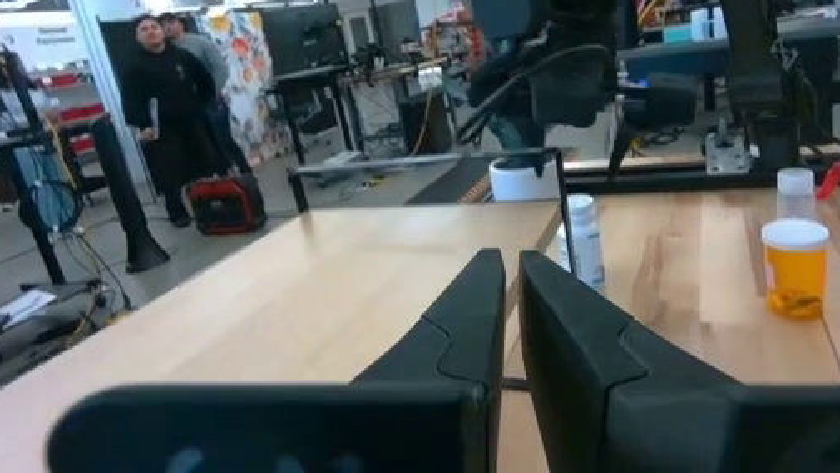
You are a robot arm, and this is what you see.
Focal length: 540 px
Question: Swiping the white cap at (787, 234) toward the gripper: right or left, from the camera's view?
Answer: Left.

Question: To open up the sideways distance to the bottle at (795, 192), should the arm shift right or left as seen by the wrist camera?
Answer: Left.

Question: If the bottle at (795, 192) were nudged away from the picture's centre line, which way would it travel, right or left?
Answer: Right.

